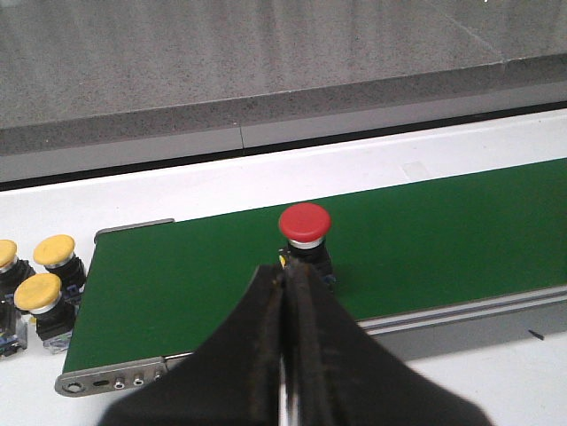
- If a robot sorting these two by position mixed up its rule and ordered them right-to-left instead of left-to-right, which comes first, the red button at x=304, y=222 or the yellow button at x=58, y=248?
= the red button
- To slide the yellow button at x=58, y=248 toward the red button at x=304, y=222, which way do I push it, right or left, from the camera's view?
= right
